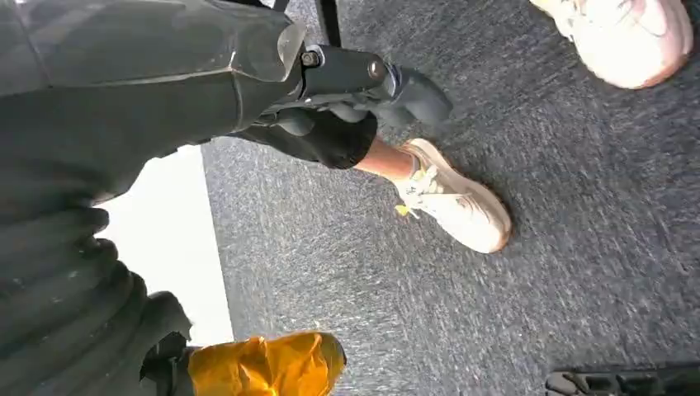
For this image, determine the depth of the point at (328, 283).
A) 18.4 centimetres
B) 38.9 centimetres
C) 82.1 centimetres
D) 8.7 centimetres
C)
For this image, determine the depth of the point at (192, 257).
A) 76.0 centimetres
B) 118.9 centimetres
B)
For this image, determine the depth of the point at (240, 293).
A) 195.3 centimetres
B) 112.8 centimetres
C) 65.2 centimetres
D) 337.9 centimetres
B)
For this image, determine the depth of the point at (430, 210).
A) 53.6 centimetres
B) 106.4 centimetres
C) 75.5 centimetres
A)
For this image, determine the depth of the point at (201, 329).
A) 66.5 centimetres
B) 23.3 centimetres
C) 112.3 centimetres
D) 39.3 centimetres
C)
